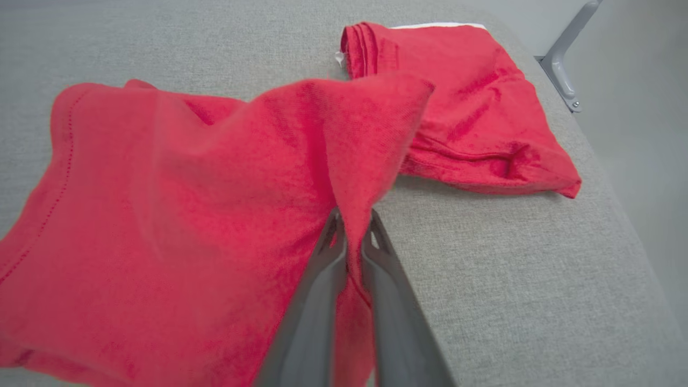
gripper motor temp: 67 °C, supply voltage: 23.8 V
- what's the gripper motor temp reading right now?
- The gripper motor is at 67 °C.
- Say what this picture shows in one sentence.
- A gripper's two dark jaws are pinching a piece of red fabric over a grey surface, with another folded red cloth lying behind it.
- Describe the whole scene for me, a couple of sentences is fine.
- A red cloth with a stitched hem is spread over the left side of a grey, textured surface, and a fold of it is held between two dark gripper jaws. A second red cloth lies folded further back, with a bit of white showing behind it. At the upper right, a grey metal bracket sits by the edge of the surface, with a plain pale area beyond.
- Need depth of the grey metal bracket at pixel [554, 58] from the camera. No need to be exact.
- ~71 centimetres
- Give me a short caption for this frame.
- Gripper pinching red cloth
